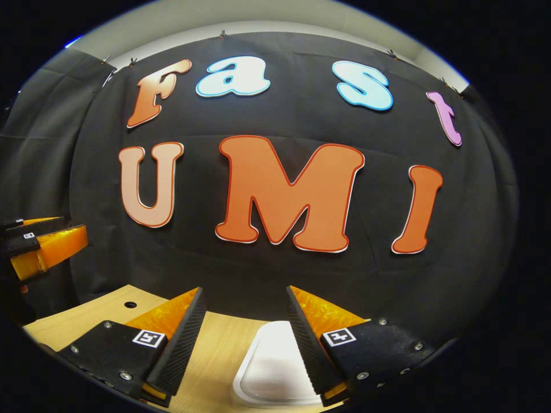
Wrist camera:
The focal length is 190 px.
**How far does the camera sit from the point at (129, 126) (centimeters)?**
42.9 centimeters

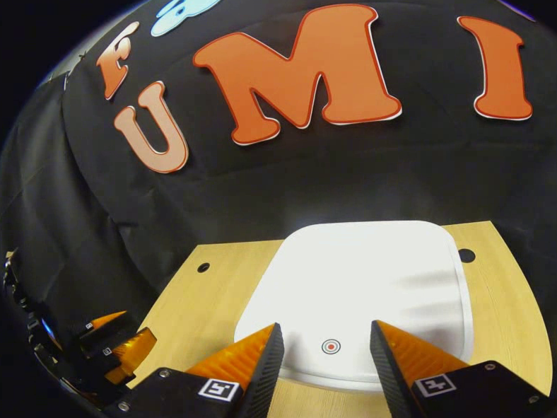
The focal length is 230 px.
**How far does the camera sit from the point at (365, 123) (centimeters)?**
37.7 centimeters

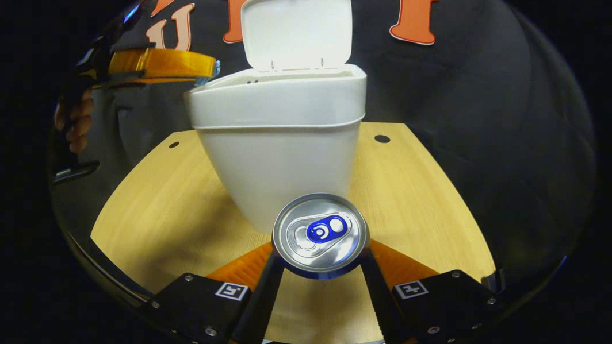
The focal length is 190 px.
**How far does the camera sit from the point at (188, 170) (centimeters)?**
50.6 centimeters

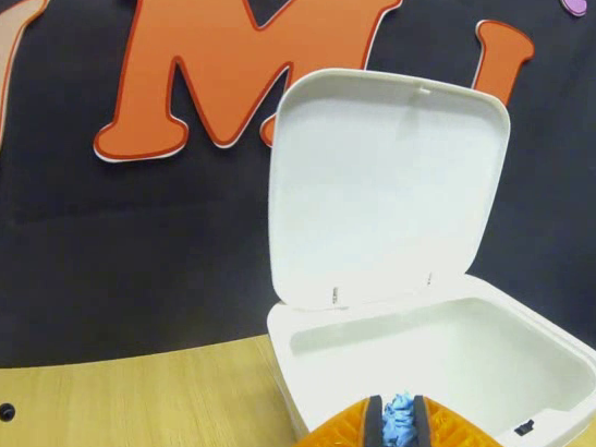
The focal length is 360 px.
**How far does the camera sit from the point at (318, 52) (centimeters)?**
39.1 centimeters

